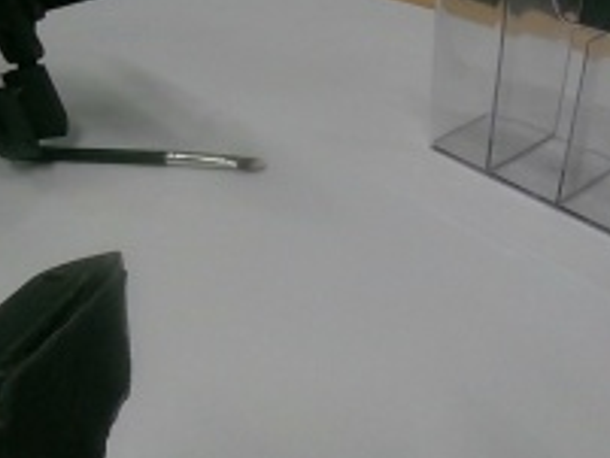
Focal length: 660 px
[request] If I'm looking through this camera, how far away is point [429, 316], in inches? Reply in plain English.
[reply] Point [429, 316] is at a depth of 10.1 inches.
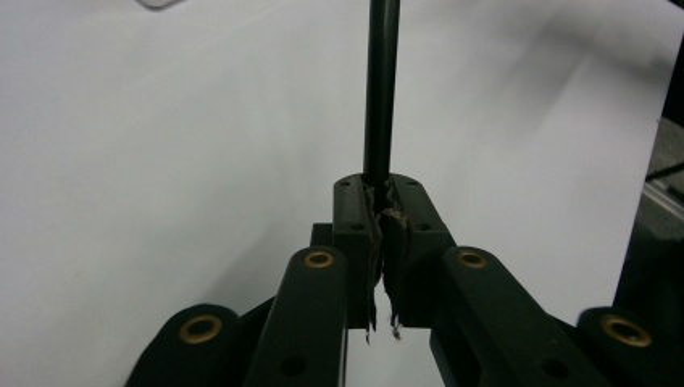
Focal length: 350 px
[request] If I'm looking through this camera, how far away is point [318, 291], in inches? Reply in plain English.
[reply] Point [318, 291] is at a depth of 2.4 inches.
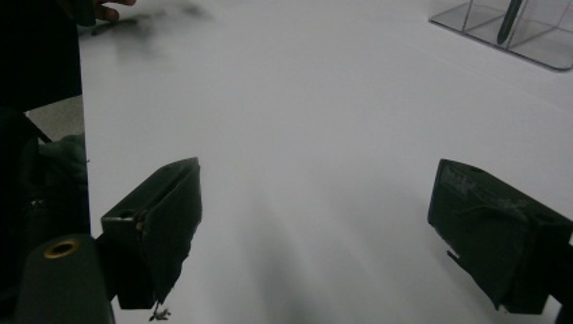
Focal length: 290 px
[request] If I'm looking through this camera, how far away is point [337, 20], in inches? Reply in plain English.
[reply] Point [337, 20] is at a depth of 12.4 inches.
